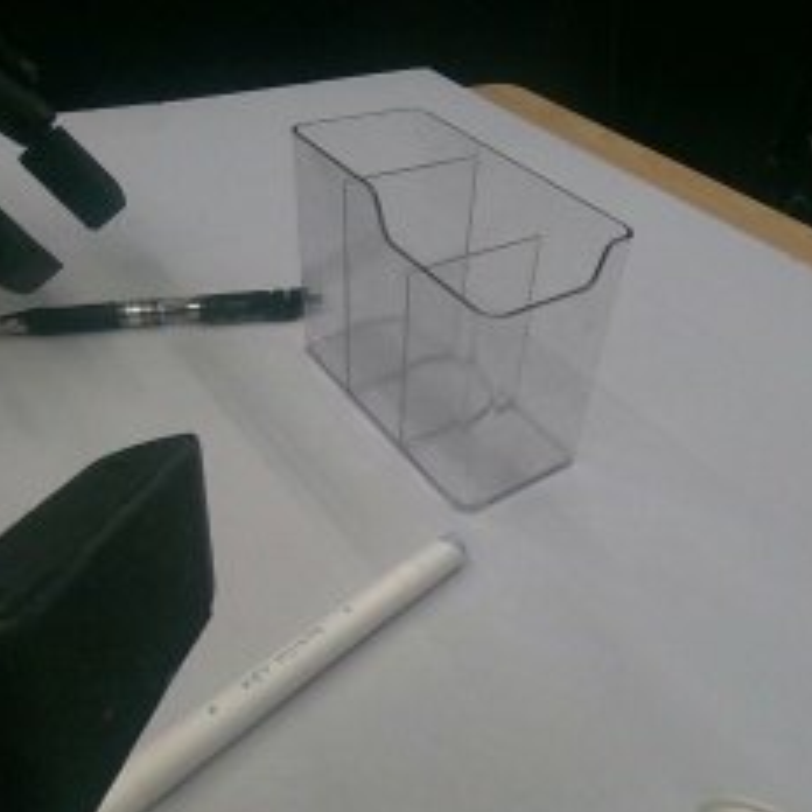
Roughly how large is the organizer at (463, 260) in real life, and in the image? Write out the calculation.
True size ~ 12.1 cm
Opposite edges: (395, 440), (474, 142)
Size in pixels = sqrt((474 - 395)**2 + (440 - 142)**2) = 308 px
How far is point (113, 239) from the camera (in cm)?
41.2
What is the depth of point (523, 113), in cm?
69.9
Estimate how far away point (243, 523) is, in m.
0.270
